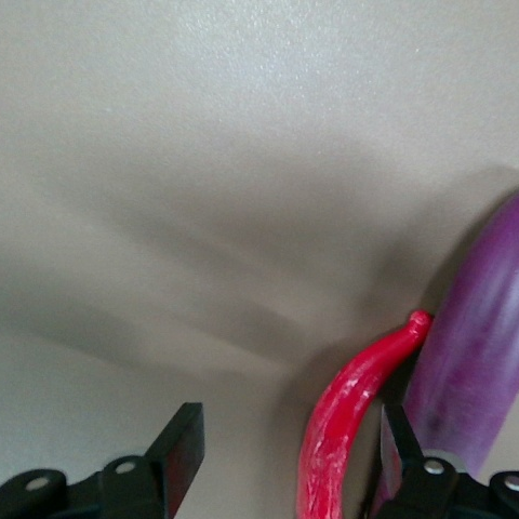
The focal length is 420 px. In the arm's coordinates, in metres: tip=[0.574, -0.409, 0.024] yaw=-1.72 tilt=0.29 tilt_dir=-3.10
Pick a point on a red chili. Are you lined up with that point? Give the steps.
Red chili: at (343, 404)
Going straight down, the gripper lands at: (292, 369)
Offset right in the image ≈ 0.021 m
Offset up in the image ≈ -0.004 m
Image right, in the arm's axes = (cos(yaw), sin(yaw)) = (cos(-1.72), sin(-1.72)) = (-0.149, -0.989)
Image up, in the arm's axes = (-sin(yaw), cos(yaw)) = (0.989, -0.149)
Move = offset right * image right + offset up * image up = 0.021 * (-0.149, -0.989) + (-0.004) * (0.989, -0.149) = (-0.007, -0.020) m
Target = tip + move = (0.574, -0.409) + (-0.007, -0.020) = (0.567, -0.429) m
Length of the move = sqrt((-0.007)^2 + (-0.020)^2) = 0.021 m
Lined up (within 0.02 m)? 0.021 >= 0.02, so no
